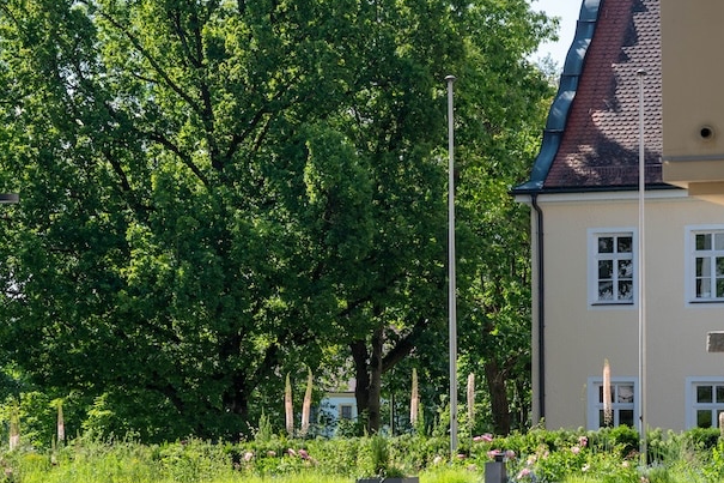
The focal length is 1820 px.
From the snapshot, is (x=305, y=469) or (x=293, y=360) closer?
(x=305, y=469)

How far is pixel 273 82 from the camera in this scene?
1782 inches

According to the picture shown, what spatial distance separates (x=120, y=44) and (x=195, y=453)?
14.1 meters

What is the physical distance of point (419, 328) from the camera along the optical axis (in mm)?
49931

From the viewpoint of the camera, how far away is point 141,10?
46.5 meters

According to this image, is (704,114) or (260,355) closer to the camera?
(704,114)

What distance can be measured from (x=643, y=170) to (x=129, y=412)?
47.1 feet

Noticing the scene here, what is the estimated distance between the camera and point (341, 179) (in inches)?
1715

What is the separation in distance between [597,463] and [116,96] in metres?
18.5

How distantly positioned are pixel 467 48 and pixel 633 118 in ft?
21.5

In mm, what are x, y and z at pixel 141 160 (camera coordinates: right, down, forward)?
(-5606, -2069, 46836)

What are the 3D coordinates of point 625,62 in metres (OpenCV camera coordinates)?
(6.52, -4.42, 45.02)

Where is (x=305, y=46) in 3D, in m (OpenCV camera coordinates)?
(-1.37, -4.77, 44.84)

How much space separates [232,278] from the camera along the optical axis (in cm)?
4381

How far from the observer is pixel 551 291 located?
144 feet

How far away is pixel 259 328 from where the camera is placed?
45250mm

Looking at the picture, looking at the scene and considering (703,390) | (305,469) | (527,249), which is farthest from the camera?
(527,249)

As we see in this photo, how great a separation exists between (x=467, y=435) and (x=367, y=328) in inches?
292

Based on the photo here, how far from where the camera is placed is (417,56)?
4790cm

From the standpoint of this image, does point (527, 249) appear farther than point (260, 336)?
Yes

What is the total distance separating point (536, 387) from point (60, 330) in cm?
1174

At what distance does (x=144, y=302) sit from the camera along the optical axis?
43.4 m

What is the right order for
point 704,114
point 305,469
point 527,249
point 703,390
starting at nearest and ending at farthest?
point 704,114 → point 305,469 → point 703,390 → point 527,249
